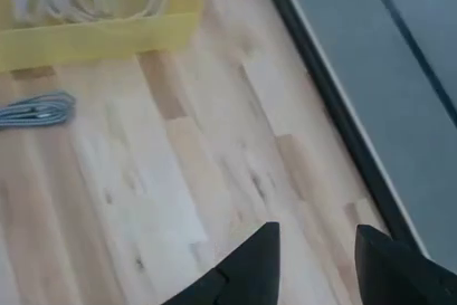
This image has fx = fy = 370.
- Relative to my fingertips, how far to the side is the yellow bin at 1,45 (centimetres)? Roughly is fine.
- 29 centimetres to the left.
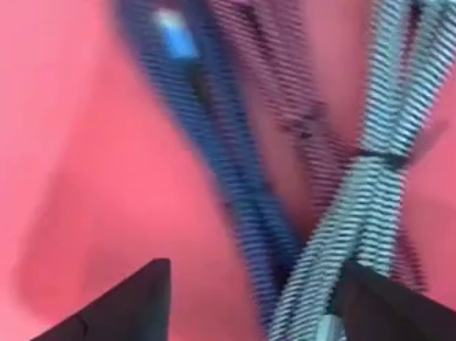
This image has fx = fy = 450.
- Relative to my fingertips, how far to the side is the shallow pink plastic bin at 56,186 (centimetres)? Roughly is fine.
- 7 centimetres to the left.
